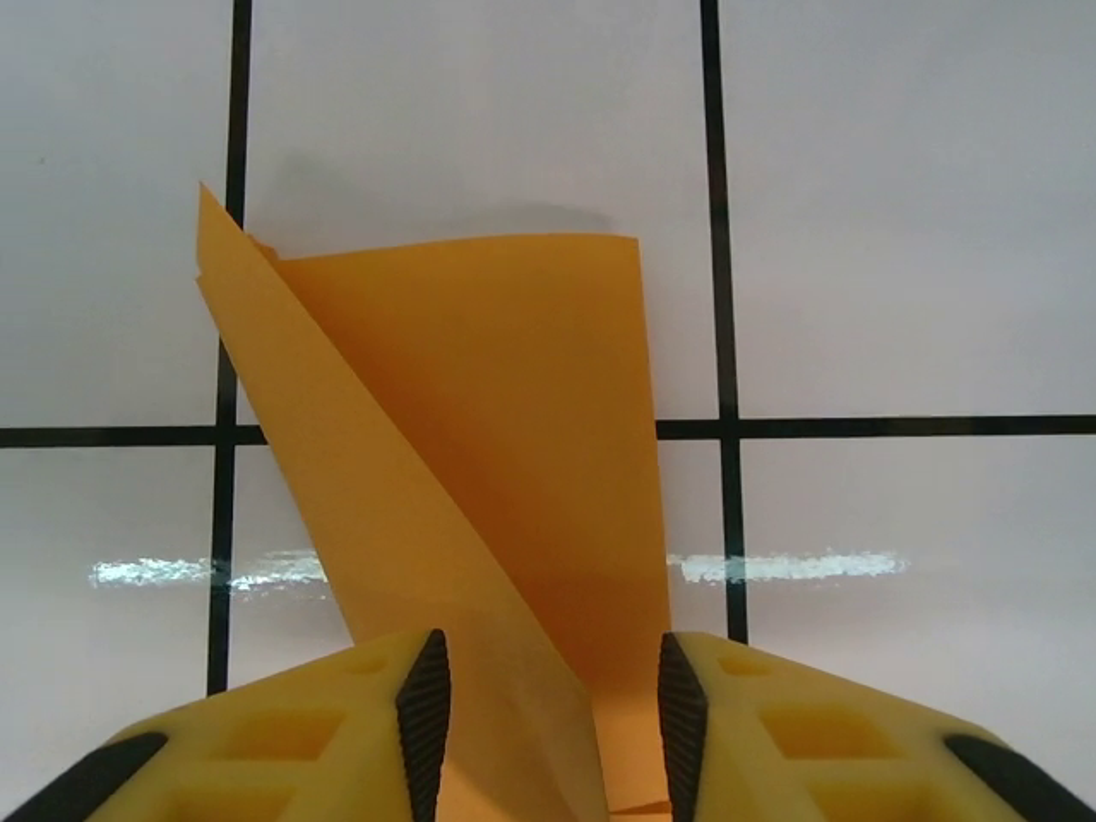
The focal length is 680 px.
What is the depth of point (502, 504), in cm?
12.9
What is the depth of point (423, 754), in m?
0.080
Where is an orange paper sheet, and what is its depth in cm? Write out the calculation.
Position in the image: (451, 393)
Edge pixels: (302, 513), (657, 484)
Apparent size = sqrt((657 - 302)^2 + (513 - 484)^2) = 356 px
Actual size: about 6.7 cm
Distance from the camera = focal length * actual size / apparent size = 680 * 6.7 / 356 = 12.8 cm
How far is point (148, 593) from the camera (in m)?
0.130
